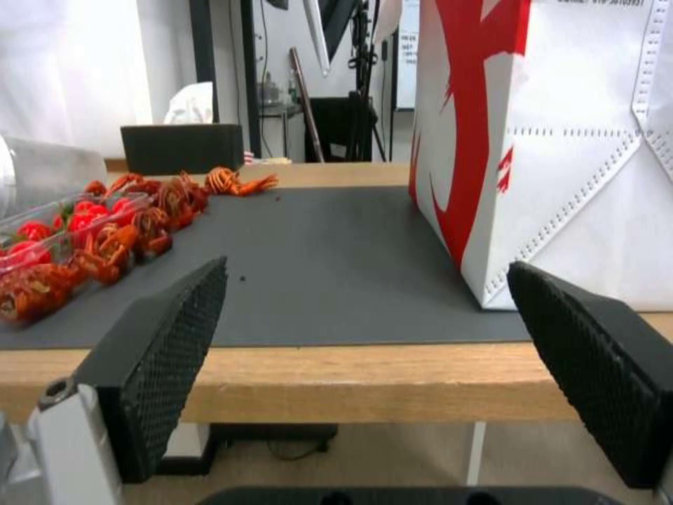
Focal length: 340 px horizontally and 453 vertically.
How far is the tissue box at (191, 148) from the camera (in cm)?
71.5
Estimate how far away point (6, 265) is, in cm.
25.0
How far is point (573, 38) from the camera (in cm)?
20.0
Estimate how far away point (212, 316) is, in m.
0.11
